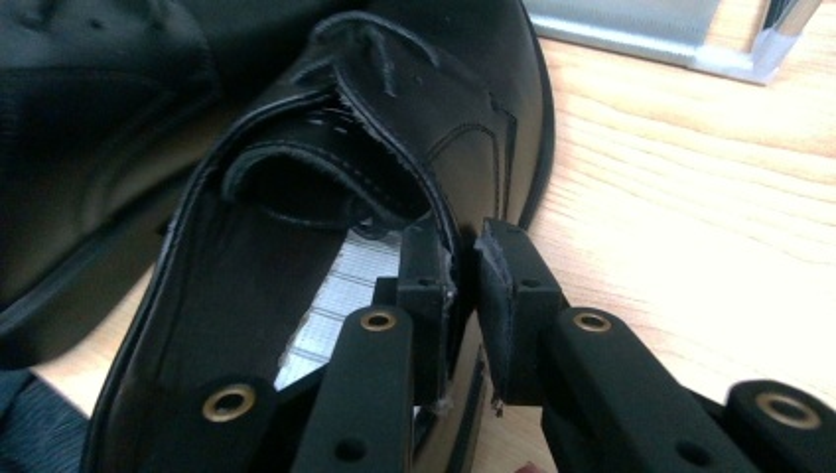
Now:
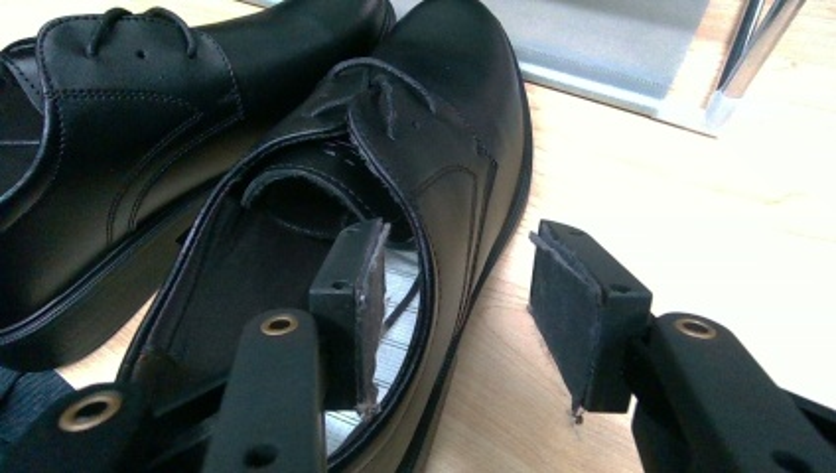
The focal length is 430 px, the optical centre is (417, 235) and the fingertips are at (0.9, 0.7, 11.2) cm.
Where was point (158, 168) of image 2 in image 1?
[127, 155]
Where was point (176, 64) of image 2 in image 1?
[138, 35]
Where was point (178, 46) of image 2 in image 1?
[140, 13]
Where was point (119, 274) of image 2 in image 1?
[94, 269]
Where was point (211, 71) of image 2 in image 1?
[181, 44]
